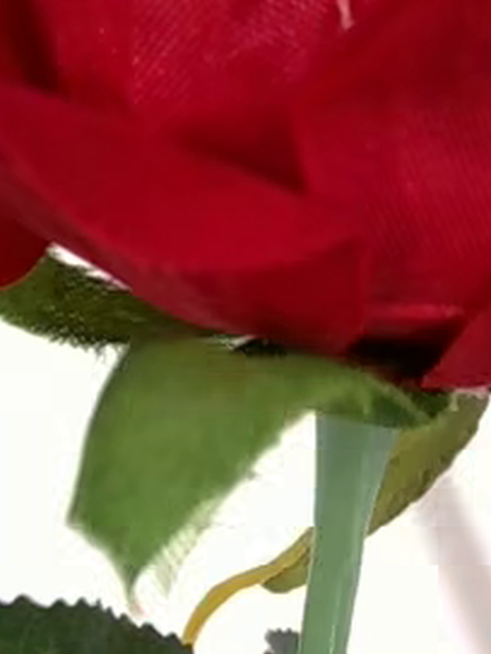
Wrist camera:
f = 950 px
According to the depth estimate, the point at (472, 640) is 31.9 cm from the camera.
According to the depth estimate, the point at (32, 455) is 30.1 cm from the camera.
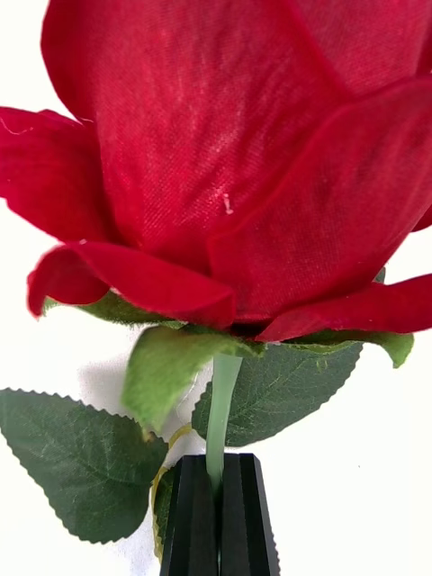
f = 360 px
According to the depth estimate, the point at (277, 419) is 10.4 cm from the camera.
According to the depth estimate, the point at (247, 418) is 10.1 cm from the camera.
